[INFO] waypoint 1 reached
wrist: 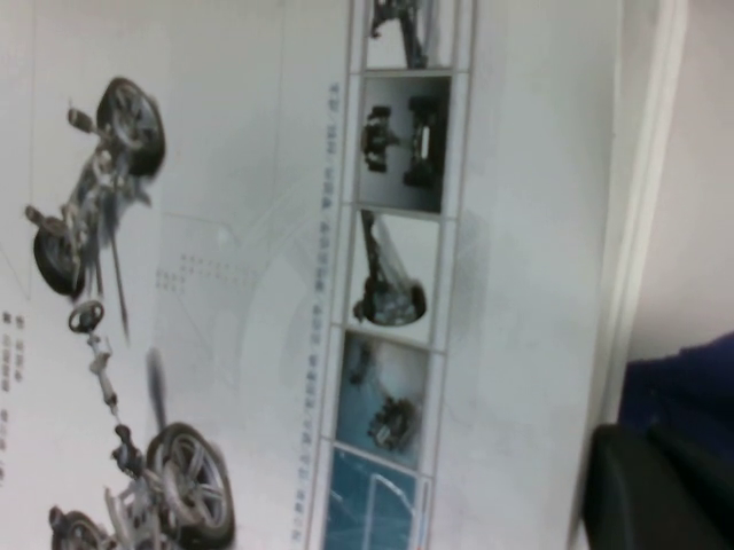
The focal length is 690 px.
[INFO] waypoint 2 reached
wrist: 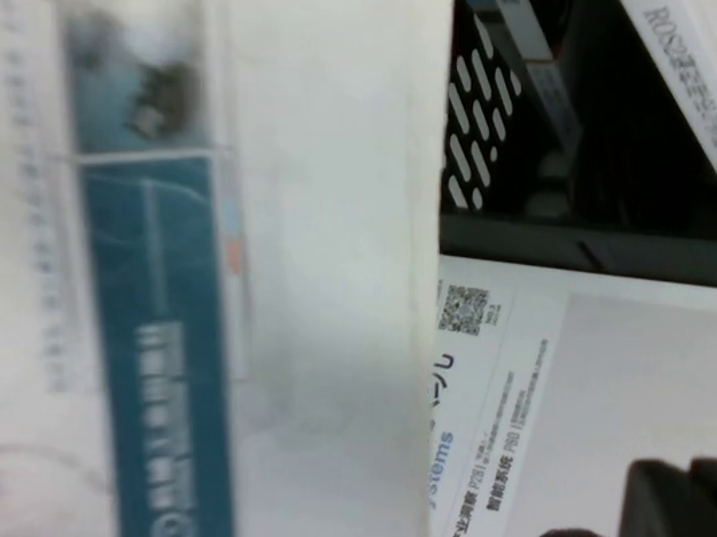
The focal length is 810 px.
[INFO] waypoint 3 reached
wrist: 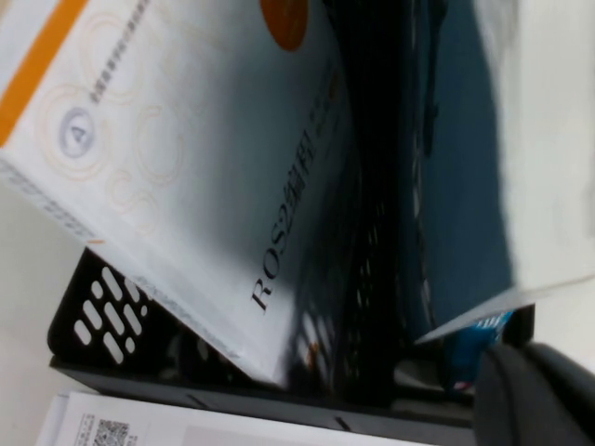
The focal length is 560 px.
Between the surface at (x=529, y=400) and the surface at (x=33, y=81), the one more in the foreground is the surface at (x=529, y=400).
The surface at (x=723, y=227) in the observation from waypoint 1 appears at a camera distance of 11.7 cm.
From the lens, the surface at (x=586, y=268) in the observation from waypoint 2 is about 33.5 cm away.
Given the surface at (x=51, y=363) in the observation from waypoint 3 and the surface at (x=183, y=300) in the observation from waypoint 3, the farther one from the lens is the surface at (x=51, y=363) in the observation from waypoint 3.
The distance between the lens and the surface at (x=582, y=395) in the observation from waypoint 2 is 32.2 cm.
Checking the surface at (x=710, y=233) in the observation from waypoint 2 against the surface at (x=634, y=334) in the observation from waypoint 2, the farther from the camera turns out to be the surface at (x=634, y=334) in the observation from waypoint 2.
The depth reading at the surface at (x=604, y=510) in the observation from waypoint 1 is 10.7 cm.
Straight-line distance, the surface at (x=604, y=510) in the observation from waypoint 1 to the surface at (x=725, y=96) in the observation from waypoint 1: 6.9 cm.
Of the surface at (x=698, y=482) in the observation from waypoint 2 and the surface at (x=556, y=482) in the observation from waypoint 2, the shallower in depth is the surface at (x=698, y=482) in the observation from waypoint 2.
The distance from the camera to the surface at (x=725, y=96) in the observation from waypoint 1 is 11.4 cm.
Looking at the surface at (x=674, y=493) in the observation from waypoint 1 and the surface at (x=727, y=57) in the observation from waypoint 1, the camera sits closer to the surface at (x=674, y=493) in the observation from waypoint 1.
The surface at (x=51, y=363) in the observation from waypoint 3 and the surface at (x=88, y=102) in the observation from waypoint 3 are 21.1 cm apart.
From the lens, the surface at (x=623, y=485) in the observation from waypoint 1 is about 9.6 cm away.
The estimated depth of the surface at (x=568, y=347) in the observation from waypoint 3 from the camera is 33.2 cm.
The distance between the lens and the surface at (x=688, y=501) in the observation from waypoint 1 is 8.9 cm.
